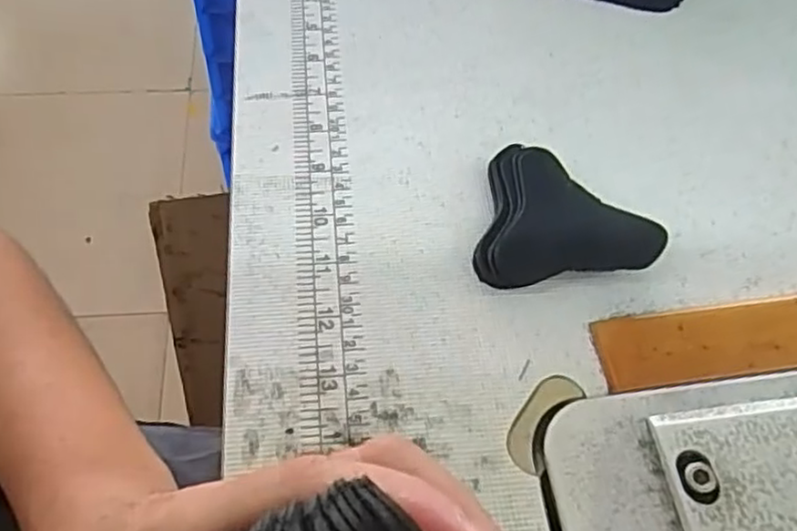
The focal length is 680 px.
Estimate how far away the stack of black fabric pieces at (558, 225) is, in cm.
30.5
